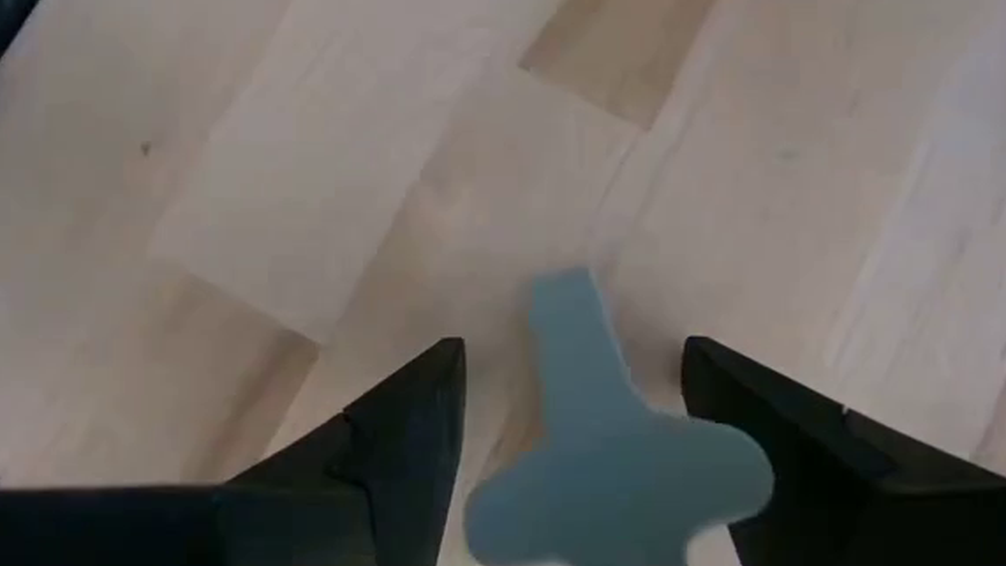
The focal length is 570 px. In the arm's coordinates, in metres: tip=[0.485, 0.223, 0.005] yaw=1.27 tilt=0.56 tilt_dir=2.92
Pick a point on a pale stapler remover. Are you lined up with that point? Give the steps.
Pale stapler remover: pixel (598, 446)
Where the gripper would land: (585, 358)
Error right in the image: about 0.000 m
Error up in the image: about -0.013 m
Image right, in the arm's axes = (cos(yaw), sin(yaw)) = (cos(1.27), sin(1.27)) = (0.296, 0.955)
Image up, in the arm's axes = (-sin(yaw), cos(yaw)) = (-0.955, 0.296)
Move = error right * image right + error up * image up = 0.000 * (0.296, 0.955) + (-0.013) * (-0.955, 0.296) = (0.012, -0.004) m
Goal = tip + move = (0.485, 0.223) + (0.012, -0.004) = (0.497, 0.219) m
Length of the move = sqrt(0.012^2 + (-0.004)^2) = 0.013 m
Lined up (within 0.02 m)? 0.013 < 0.02, so yes
